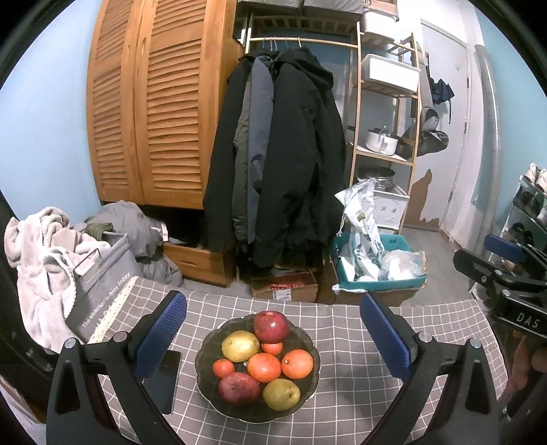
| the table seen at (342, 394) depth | 30 centimetres |
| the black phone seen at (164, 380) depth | 31 centimetres |
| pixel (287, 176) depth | 59 centimetres |
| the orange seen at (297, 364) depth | 33 centimetres |
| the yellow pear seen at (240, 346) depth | 36 centimetres |
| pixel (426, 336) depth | 6 centimetres |
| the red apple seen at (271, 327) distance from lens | 37 centimetres |
